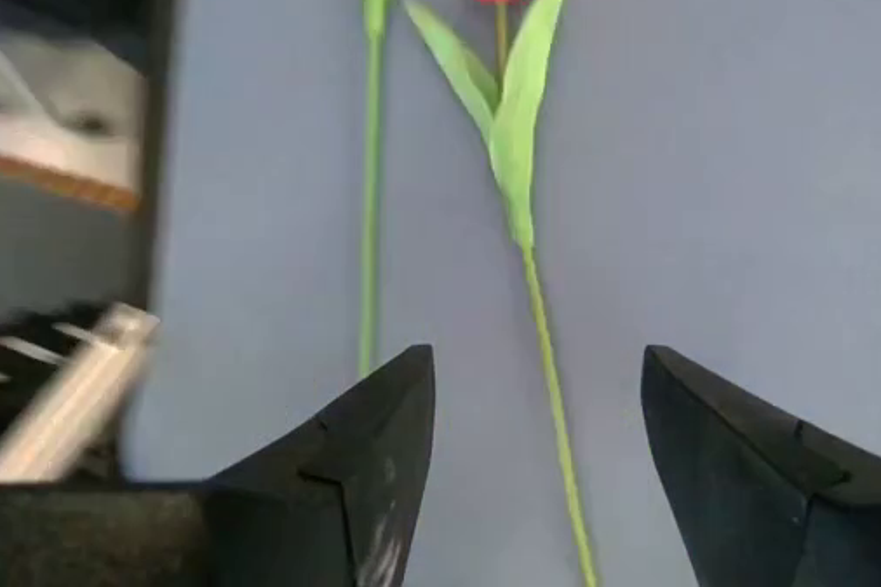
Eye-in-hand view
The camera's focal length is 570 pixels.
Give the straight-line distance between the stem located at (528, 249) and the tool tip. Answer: 11.9 cm.
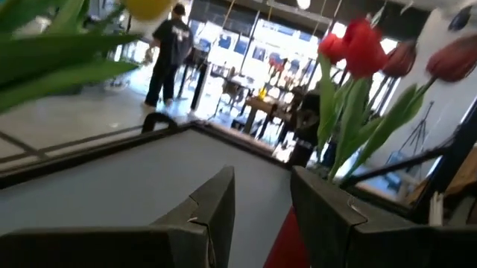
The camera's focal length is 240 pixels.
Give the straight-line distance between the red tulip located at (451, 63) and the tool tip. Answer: 21.4 cm.
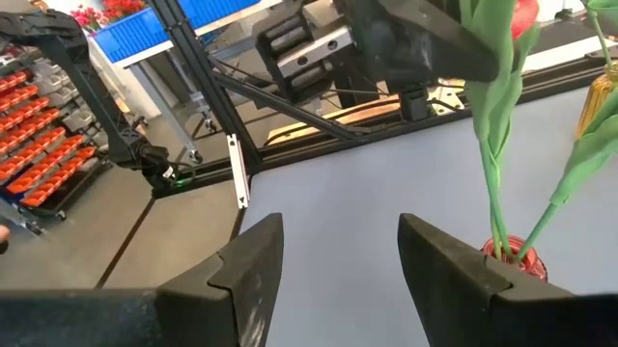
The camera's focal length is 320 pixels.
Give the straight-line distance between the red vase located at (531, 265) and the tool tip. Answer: 19.3 cm.
